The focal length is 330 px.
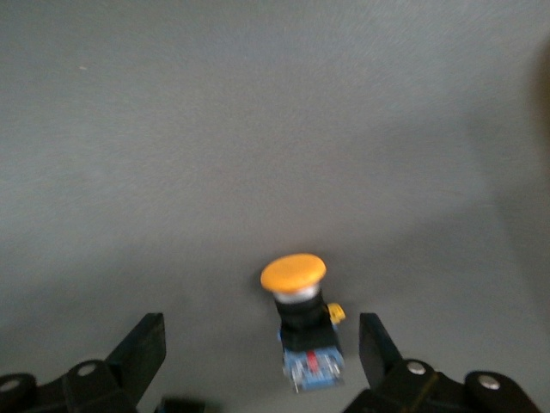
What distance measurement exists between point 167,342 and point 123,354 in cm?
12.5

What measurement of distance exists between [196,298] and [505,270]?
206 mm

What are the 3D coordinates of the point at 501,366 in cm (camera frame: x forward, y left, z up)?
(22.8, -15.5, -11.0)

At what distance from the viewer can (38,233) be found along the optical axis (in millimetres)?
220

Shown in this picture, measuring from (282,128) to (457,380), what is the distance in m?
0.212

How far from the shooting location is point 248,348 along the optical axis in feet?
0.758

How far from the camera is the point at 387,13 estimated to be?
0.191 metres

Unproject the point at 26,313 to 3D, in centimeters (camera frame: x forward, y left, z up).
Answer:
(23.0, 17.6, -7.4)

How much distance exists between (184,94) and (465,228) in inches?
7.71

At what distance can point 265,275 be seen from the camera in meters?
0.203

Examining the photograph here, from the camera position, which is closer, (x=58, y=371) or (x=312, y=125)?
(x=312, y=125)

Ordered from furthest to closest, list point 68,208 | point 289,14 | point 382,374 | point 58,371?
point 58,371
point 68,208
point 289,14
point 382,374

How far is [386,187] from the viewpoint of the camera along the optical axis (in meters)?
0.209

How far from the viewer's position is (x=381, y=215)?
0.212 m

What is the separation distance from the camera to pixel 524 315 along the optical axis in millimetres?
221

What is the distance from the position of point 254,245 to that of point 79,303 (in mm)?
129

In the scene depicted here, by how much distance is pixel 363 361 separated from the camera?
5.52 inches

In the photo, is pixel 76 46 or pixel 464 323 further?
pixel 464 323

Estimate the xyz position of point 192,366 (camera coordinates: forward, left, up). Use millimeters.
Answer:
(234, 60, -113)

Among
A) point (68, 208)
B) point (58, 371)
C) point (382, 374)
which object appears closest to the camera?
point (382, 374)

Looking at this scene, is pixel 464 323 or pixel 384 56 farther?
pixel 464 323

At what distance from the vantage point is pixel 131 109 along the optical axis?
20.4cm

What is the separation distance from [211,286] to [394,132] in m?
0.153
